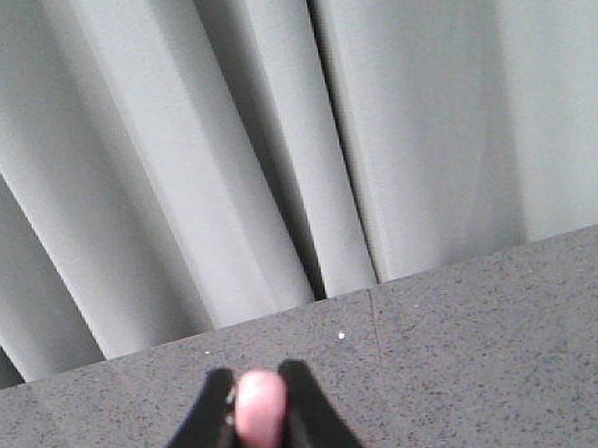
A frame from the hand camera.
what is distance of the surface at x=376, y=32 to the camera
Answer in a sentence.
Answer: The camera sees the surface at x=376, y=32 at a depth of 41.7 centimetres.
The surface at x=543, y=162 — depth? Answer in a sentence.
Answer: In this image, the depth of the surface at x=543, y=162 is roughly 50.3 centimetres.
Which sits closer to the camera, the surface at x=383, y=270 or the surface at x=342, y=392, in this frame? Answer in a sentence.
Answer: Between the surface at x=383, y=270 and the surface at x=342, y=392, the lens is nearest to the surface at x=342, y=392.
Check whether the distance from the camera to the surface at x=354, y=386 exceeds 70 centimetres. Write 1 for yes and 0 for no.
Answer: 0
